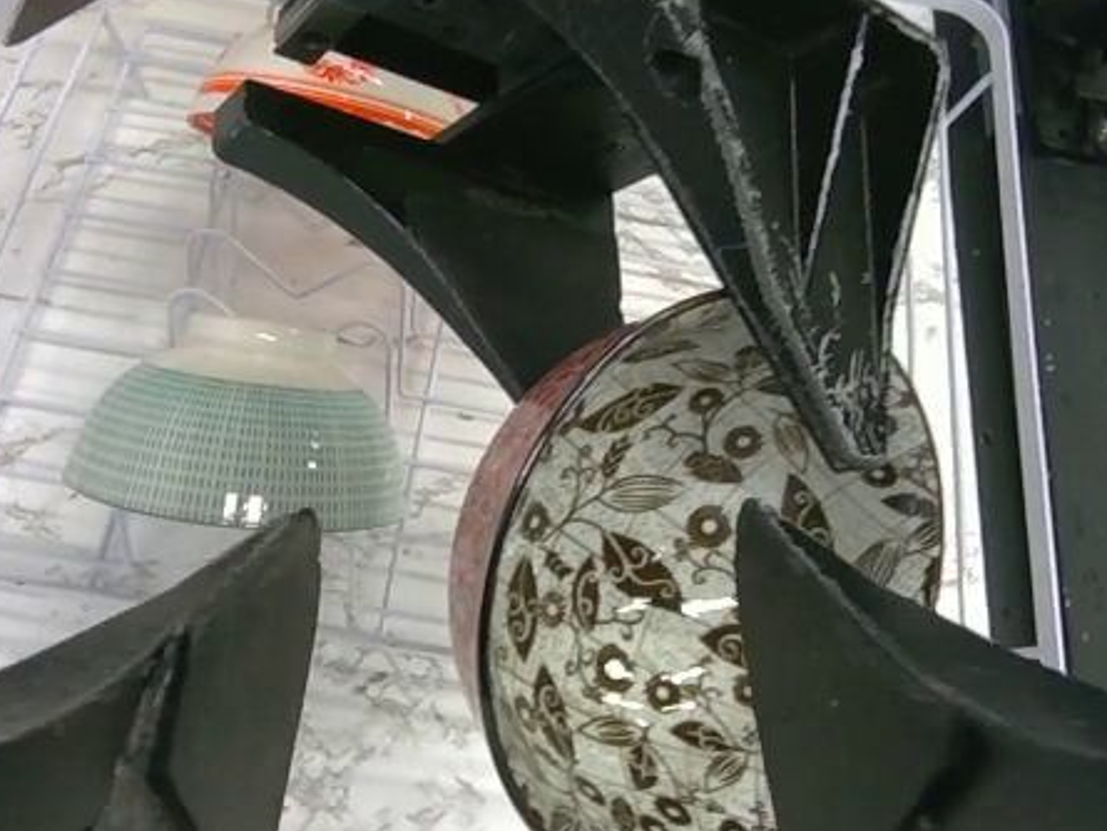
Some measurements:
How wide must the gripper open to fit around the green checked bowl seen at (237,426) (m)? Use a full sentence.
The estimated width of the green checked bowl seen at (237,426) is 0.092 m.
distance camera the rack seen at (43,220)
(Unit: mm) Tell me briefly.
The depth of the rack seen at (43,220) is 445 mm.
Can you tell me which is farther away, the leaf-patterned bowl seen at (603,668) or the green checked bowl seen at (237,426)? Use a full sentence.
Measured from the camera, the farther of the leaf-patterned bowl seen at (603,668) and the green checked bowl seen at (237,426) is the green checked bowl.
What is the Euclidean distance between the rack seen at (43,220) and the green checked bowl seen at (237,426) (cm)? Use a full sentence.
The 3D distance between the rack seen at (43,220) and the green checked bowl seen at (237,426) comes to 22.9 cm.
